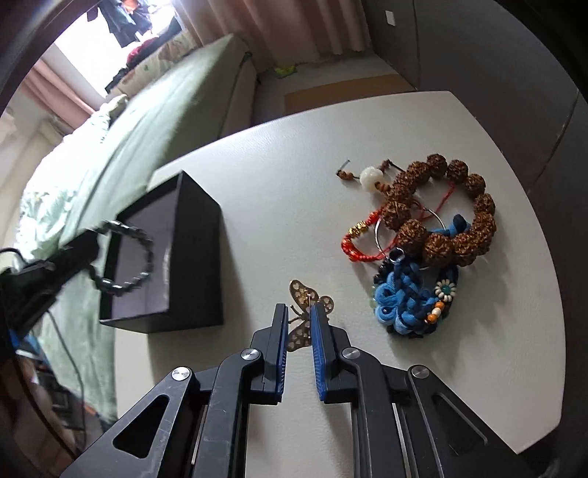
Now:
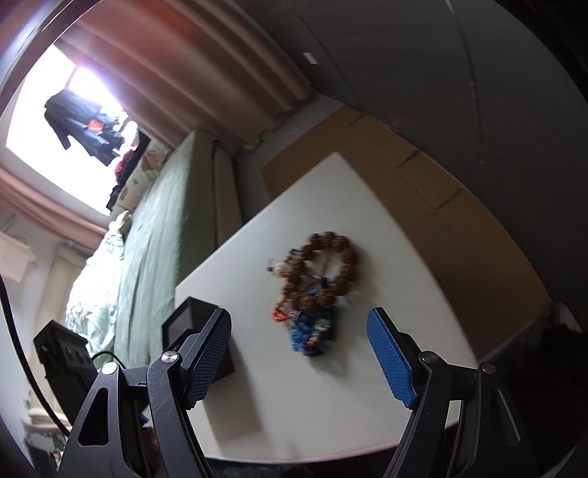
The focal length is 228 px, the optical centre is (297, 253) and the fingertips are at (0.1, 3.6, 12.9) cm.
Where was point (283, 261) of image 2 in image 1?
[379, 170]
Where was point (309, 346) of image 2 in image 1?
[429, 323]
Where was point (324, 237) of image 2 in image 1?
[452, 165]
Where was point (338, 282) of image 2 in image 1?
[483, 232]
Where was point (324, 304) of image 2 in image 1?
[461, 261]
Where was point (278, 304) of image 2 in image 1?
[352, 231]
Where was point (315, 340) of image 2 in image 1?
[437, 313]
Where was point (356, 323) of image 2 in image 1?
[478, 303]
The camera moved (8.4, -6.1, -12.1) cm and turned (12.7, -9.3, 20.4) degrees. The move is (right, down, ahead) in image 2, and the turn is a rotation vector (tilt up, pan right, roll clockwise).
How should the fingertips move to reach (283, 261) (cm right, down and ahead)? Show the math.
Same point in image 1: (379, 170)
Lens distortion: small
Corrected for the turn = (379, 170) rotated by (-12.7, 9.3, -20.4) degrees = (390, 190)
Shift in x = 390 − 283 = 107 px
Pixels from centre = 390 − 297 = 93 px
Depth = (focal length × move right − pixels from centre × move ahead) / shift = (228 × 8.4 − 93 × (-12.1)) / 107 = (1915.2 − (-1125.3)) / 107 = 3040.5 / 107 = 28.4 cm
Right of the camera = (x − centre x) × depth / focal length = (283 − 297) × 28.4 / 228 = -1.7 cm
Down from the camera = (y − centre y) × depth / focal length = (261 − 253) × 28.4 / 228 = 1.0 cm
From the fingertips = (right, down, depth) − fingertips = (-1.7, 1.0, 28.4) − (0.1, 3.6, 12.9) = (-1.8, -2.6, 15.5) cm
Between the fingers? no
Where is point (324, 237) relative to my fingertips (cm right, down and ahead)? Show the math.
Same point in image 1: (452, 165)
Lens distortion: too large to triangulate
Depth by eye ≈ 24.7 cm
Right of the camera = (x − centre x) × depth / focal length = (324 − 297) × 24.7 / 228 = 2.9 cm
Down from the camera = (y − centre y) × depth / focal length = (237 − 253) × 24.7 / 228 = -1.7 cm
From the fingertips = (right, down, depth) − fingertips = (2.9, -1.7, 24.7) − (0.1, 3.6, 12.9) = (2.8, -5.3, 11.8) cm
Between the fingers? no
